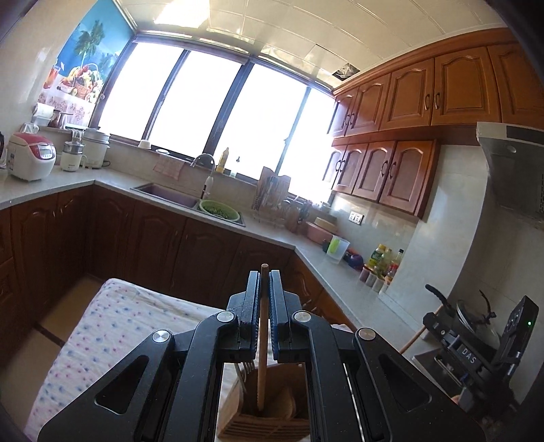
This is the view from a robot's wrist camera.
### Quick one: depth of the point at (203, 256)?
I'd say 1.273 m.

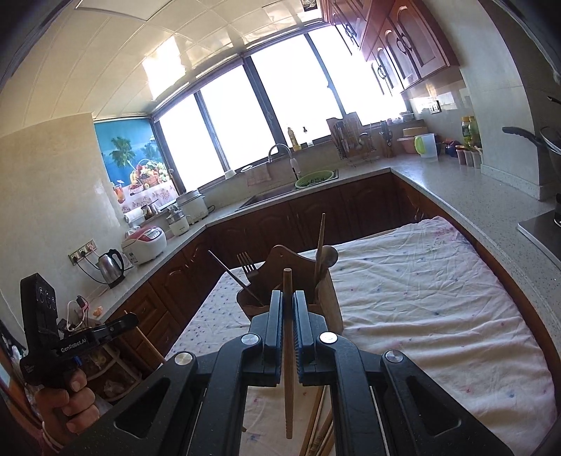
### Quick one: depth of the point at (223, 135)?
I'd say 2.025 m.

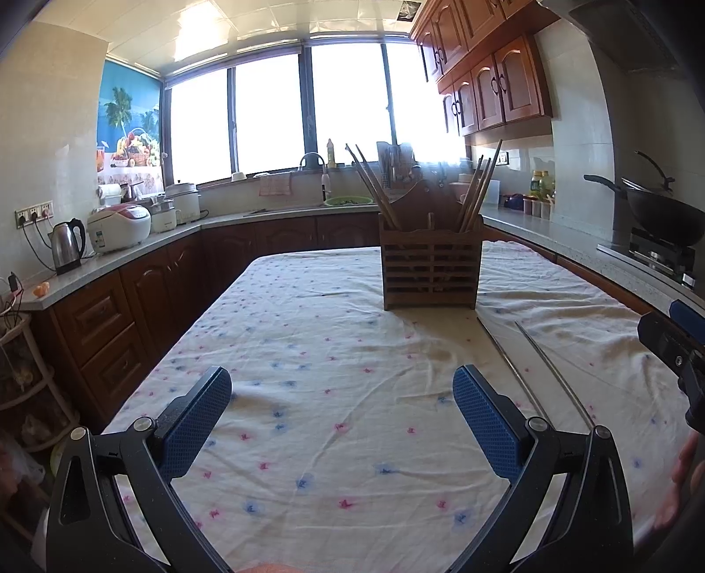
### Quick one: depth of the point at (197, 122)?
I'd say 1.818 m.

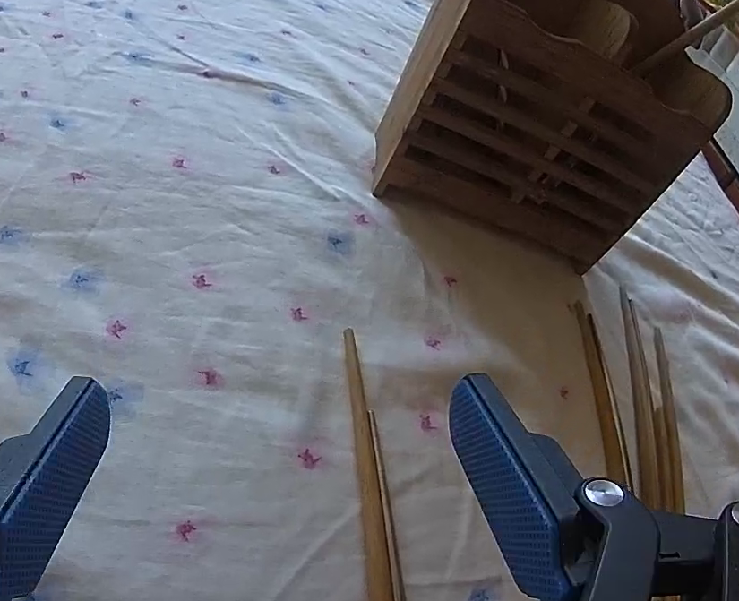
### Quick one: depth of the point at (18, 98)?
I'd say 0.207 m.

